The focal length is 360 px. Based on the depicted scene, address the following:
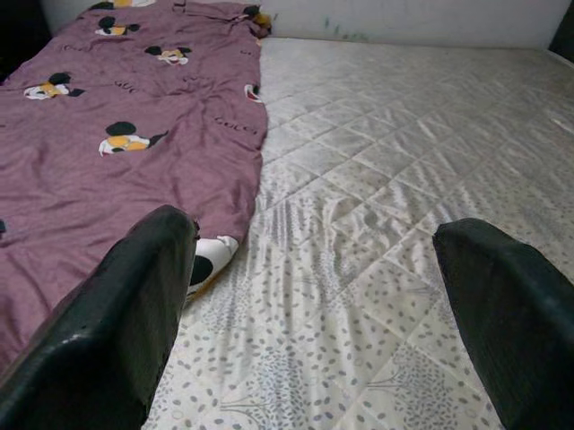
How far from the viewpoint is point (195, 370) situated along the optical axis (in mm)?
399

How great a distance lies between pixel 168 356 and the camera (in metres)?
0.083

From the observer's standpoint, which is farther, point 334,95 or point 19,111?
point 334,95

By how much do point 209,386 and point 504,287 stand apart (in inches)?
14.92

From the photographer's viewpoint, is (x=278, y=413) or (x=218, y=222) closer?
(x=278, y=413)

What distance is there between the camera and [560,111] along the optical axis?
98.6 centimetres

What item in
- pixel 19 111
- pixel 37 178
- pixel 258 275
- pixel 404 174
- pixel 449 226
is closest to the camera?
pixel 449 226

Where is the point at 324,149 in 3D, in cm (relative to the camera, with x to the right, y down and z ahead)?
(7.6, -13.1, 75.7)

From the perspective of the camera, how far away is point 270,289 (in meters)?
0.483

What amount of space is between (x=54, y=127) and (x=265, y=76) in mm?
549

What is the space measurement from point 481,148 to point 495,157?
0.039 m

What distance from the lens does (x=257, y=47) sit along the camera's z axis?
117.3cm

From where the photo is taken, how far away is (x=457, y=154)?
0.775m

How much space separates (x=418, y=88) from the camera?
103.8 centimetres

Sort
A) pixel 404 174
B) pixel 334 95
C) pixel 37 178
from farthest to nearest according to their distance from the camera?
pixel 334 95
pixel 404 174
pixel 37 178

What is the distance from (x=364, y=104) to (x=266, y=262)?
1.919 ft

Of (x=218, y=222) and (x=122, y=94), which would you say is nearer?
(x=218, y=222)

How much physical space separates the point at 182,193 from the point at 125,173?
0.423 feet

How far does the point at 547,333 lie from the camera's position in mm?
61

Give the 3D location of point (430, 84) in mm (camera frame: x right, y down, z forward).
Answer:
(421, -376, 1070)

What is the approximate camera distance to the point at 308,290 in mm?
486

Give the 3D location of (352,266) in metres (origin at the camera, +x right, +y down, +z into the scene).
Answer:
(0.092, 0.077, 0.520)

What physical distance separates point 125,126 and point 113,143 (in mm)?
67
